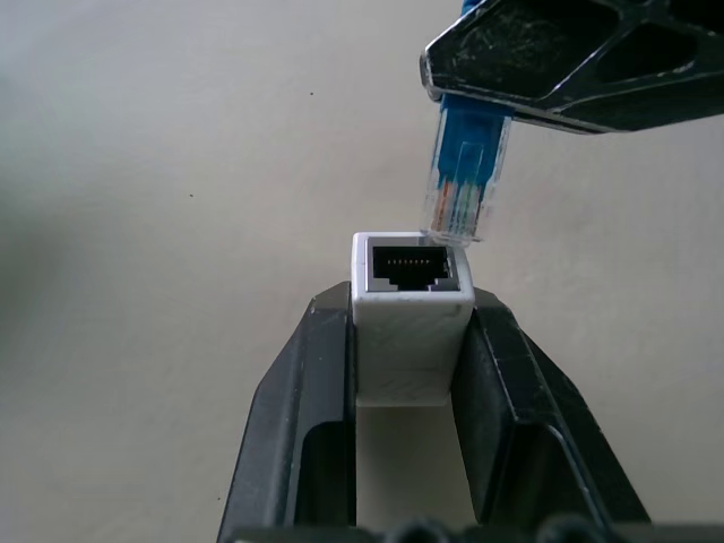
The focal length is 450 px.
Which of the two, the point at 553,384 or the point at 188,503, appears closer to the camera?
the point at 553,384

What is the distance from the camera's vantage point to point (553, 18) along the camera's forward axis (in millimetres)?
61

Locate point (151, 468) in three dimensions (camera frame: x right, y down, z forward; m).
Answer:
(-0.044, 0.041, 0.091)

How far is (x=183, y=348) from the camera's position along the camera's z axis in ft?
0.354

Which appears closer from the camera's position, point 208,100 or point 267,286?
point 267,286

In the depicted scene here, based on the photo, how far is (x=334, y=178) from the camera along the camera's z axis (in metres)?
0.145

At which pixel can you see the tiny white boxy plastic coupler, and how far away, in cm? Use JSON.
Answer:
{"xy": [410, 317], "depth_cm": 7.6}

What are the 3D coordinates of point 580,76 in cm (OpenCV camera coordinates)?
(3.0, -2.7, 6.1)

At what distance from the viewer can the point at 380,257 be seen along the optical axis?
82 mm

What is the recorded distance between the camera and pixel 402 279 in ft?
0.270

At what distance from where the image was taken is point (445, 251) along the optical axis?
0.267ft

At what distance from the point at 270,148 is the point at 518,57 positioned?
103 millimetres

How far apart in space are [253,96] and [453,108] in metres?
0.117

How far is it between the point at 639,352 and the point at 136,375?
0.400ft

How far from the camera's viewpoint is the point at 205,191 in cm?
13.8

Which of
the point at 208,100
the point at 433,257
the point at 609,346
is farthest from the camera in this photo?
the point at 208,100

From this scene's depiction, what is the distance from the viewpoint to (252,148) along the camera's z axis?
5.91 inches

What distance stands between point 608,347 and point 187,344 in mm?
104
